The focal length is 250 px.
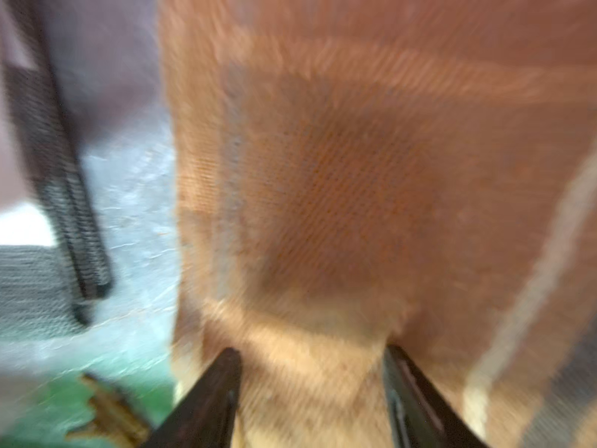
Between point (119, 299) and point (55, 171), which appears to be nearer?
point (55, 171)

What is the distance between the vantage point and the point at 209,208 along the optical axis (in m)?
0.118

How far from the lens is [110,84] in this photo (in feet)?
0.401

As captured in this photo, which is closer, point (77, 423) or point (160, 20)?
point (160, 20)

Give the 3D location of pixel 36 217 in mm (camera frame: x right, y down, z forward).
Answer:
(-125, -3, 124)

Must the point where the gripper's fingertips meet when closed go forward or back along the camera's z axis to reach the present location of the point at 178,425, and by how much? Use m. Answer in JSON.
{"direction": "back", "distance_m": 0.032}

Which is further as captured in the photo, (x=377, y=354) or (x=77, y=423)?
(x=77, y=423)

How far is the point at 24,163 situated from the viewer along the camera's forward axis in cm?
12.0

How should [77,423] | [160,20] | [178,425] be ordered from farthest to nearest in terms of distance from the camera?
1. [77,423]
2. [160,20]
3. [178,425]

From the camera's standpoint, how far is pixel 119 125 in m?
0.126

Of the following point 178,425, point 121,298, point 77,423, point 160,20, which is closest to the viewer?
point 178,425

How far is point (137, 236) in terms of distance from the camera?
0.139 meters

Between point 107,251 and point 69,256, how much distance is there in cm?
1.6

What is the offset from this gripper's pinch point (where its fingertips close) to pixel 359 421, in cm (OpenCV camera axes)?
(2.4, 3.4, 1.8)

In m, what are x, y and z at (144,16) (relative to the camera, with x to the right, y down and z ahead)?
(-0.067, -0.084, 0.111)

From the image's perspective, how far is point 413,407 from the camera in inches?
2.73

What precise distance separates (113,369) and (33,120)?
0.139 meters

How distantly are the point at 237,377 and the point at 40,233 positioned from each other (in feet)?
0.382

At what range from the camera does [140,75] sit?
0.118 m

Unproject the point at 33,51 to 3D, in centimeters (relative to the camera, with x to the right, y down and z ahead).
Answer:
(-12.3, -7.5, 12.1)

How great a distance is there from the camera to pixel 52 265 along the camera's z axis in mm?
130

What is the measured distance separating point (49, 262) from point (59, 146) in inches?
2.10

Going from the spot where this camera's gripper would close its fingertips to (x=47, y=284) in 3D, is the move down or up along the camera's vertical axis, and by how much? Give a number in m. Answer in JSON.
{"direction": "up", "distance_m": 0.022}

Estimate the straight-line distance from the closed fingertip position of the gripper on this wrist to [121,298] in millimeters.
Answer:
121

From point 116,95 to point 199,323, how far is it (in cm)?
11.0

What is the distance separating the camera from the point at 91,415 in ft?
0.590

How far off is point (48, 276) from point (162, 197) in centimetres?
6.8
